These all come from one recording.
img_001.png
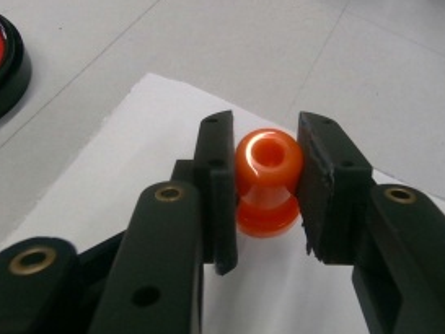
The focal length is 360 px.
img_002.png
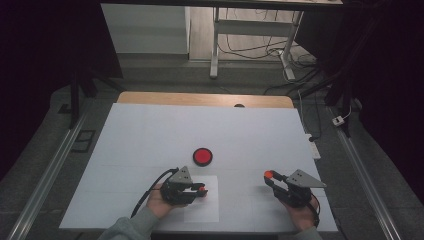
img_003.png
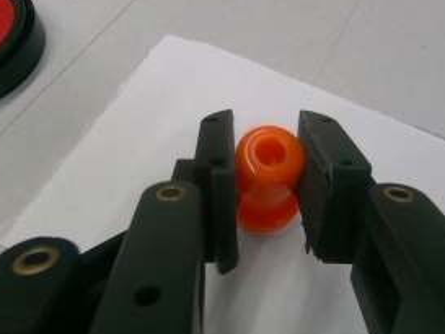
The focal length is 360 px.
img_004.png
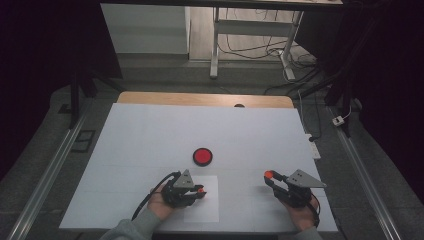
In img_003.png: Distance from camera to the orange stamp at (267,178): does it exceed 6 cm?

Yes

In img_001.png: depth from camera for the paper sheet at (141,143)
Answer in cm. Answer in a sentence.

The paper sheet at (141,143) sits 14.8 cm from the camera.

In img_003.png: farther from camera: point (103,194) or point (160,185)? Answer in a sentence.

Of point (103,194) and point (160,185), the more distant from the viewpoint is point (103,194).

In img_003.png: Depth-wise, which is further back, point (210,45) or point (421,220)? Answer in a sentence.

Between point (210,45) and point (421,220), the object deeper in the scene is point (210,45).

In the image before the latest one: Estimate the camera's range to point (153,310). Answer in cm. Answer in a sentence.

Along the camera's viewing axis, point (153,310) is 4.9 cm out.

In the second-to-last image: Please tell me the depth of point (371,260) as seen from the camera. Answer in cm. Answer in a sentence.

Along the camera's viewing axis, point (371,260) is 7.5 cm out.

